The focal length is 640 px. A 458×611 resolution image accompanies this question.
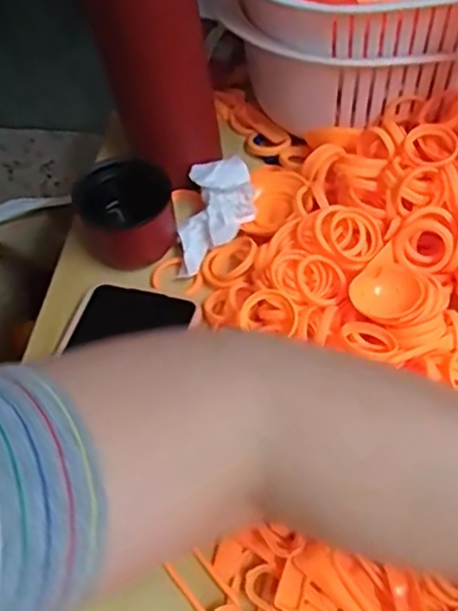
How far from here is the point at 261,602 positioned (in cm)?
31.3

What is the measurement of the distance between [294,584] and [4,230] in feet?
1.927

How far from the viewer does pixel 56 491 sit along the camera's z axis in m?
0.174

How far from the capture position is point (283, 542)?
326 millimetres

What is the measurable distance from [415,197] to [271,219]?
0.336 ft

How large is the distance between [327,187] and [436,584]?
27.4 cm

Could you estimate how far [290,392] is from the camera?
21.7 centimetres

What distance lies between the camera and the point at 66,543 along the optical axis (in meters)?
0.174

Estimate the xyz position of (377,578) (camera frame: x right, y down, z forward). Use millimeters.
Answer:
(75, 138, 307)

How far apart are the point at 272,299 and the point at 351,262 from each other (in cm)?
5.8

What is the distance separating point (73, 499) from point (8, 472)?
0.018 meters

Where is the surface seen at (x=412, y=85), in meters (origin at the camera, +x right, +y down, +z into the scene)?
(0.128, -0.151, 0.444)

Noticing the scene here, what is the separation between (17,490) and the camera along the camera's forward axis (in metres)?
0.169

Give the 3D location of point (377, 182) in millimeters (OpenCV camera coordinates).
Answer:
(99, -81, 423)

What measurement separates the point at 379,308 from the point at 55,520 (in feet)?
0.804

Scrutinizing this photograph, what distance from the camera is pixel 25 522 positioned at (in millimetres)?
168

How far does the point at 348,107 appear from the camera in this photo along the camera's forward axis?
460 mm

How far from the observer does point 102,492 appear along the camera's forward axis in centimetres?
18.2
